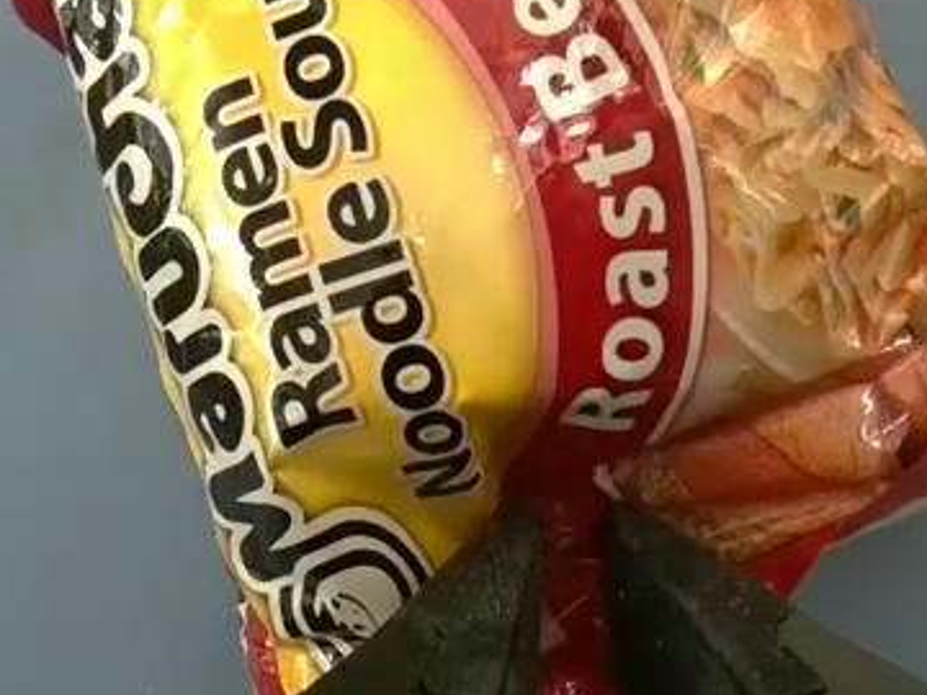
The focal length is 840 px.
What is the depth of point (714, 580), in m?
0.081
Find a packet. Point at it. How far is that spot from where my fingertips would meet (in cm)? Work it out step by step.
Where the fingertips would meet: at (574, 537), depth ≈ 11.0 cm
Packet: at (531, 204), depth ≈ 8.4 cm
Ahead = object depth − fingertip depth = 8.4 − 11.0 = -2.6 cm
Right of the fingertips ≈ -0.7 cm
Down from the fingertips ≈ -3.8 cm
Distance = √(ahead² + right² + down²) = √((-2.6)² + (-0.7)² + (-3.8)²) = 4.7 cm
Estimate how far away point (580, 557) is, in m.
0.100
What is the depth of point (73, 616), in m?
0.124
